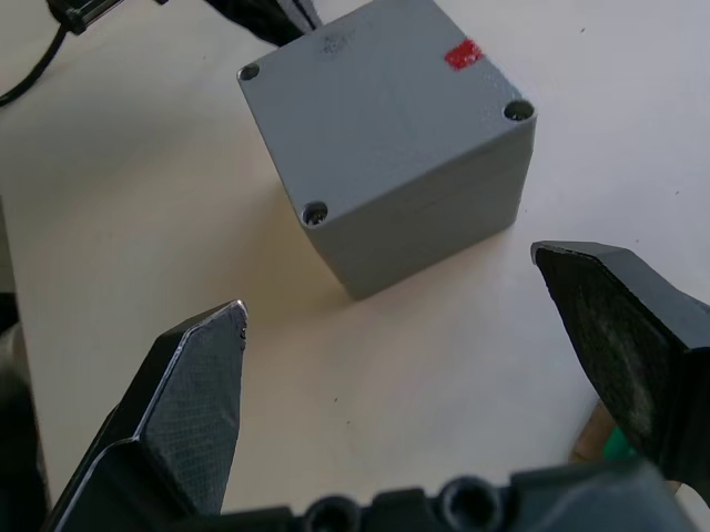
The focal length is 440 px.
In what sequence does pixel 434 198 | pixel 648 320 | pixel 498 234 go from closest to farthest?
pixel 648 320 < pixel 434 198 < pixel 498 234

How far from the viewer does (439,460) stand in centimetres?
14.0

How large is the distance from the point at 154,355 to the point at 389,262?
93 mm

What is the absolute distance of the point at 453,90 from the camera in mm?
131

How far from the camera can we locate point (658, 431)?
2.56 inches

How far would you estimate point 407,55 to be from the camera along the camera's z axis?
142mm

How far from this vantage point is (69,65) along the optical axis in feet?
0.92

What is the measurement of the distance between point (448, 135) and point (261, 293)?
10.0 centimetres

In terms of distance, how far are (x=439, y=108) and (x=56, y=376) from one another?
0.643 ft

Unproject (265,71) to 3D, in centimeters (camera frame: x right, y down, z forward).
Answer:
(-3.1, -6.7, 15.2)

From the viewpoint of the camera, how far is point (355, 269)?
0.15m

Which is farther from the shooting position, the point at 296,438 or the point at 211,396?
the point at 296,438

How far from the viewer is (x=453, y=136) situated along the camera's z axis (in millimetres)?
124

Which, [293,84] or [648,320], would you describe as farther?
[293,84]

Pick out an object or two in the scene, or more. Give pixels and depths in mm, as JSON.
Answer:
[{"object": "lid", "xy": [377, 105], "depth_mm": 136}]

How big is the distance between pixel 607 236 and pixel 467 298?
0.176ft

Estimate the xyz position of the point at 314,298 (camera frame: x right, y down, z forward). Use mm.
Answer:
(-16, 15, 176)

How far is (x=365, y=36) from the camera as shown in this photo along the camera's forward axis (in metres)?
0.15
